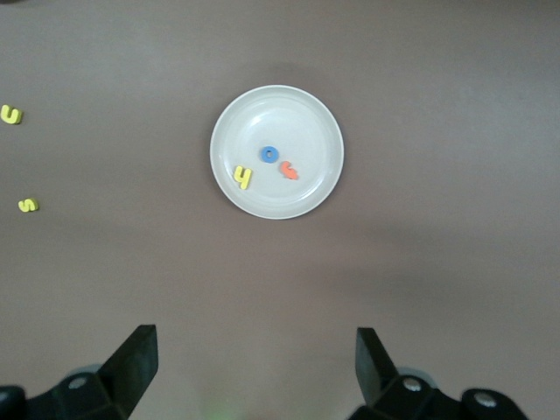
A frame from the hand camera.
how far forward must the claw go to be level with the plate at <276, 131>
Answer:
~37.0 cm
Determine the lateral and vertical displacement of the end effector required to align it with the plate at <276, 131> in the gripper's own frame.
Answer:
right: 0.6 cm, up: 13.9 cm
